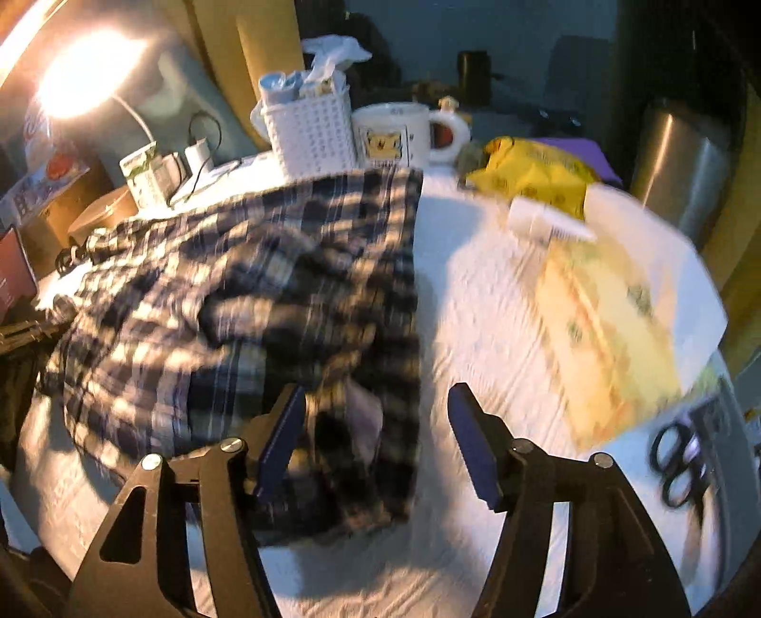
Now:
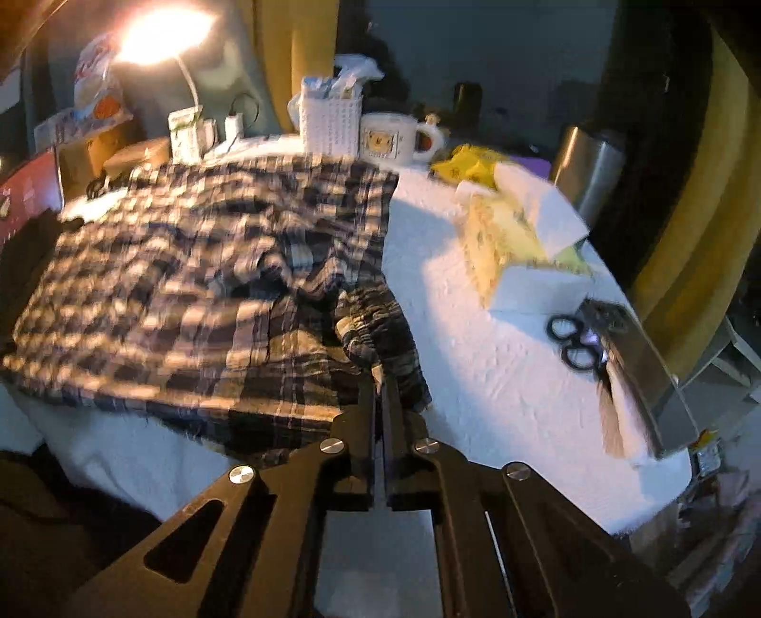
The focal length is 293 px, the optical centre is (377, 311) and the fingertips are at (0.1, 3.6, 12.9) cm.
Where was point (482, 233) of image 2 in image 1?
[580, 325]
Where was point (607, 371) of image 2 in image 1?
[703, 497]
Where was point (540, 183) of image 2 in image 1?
[663, 233]
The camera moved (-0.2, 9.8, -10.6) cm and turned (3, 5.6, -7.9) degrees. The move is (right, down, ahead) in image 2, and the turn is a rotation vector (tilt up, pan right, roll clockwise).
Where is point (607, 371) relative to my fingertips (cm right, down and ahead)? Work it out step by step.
Match in image 1: (703, 497)
Lens distortion: too large to triangulate
Depth by eye ≈ 17.5 cm
Right of the camera ≈ 18.2 cm
Down from the camera ≈ 4.7 cm
From the fingertips = (right, down, depth) - fingertips = (18.2, 4.7, 17.5) - (0.1, 3.6, 12.9) = (18.1, 1.1, 4.6) cm
Between the fingers? no
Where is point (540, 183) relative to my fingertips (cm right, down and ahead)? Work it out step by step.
Match in image 1: (663, 233)
Lens distortion: too large to triangulate
Depth by eye ≈ 20.5 cm
Right of the camera ≈ 13.9 cm
Down from the camera ≈ -10.9 cm
From the fingertips = (right, down, depth) - fingertips = (13.9, -10.9, 20.5) - (0.1, 3.6, 12.9) = (13.8, -14.5, 7.6) cm
Between the fingers? no
